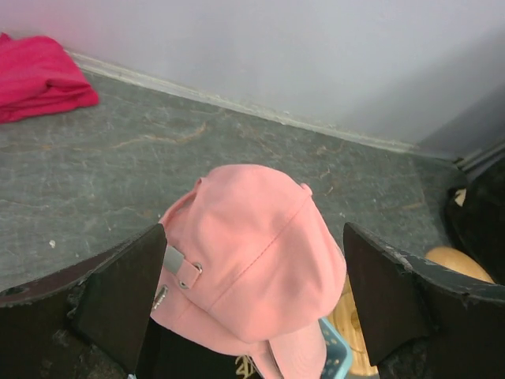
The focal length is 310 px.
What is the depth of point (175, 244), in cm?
26.9
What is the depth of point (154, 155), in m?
0.527
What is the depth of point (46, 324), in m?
0.064
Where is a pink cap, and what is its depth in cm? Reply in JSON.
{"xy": [252, 253], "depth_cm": 25.6}
